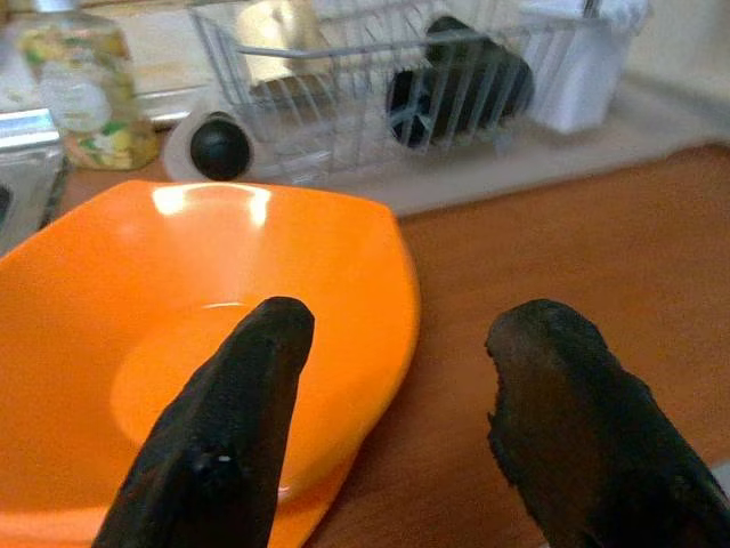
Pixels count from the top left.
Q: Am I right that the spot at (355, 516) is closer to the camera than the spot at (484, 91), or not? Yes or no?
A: Yes.
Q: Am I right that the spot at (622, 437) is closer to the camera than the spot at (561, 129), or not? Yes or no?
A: Yes.
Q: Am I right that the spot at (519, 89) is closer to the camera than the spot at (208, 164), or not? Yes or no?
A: No.
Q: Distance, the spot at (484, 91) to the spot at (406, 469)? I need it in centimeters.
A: Roughly 31.6 centimeters.
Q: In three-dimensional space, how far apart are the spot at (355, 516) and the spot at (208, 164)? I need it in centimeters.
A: Roughly 27.0 centimeters.
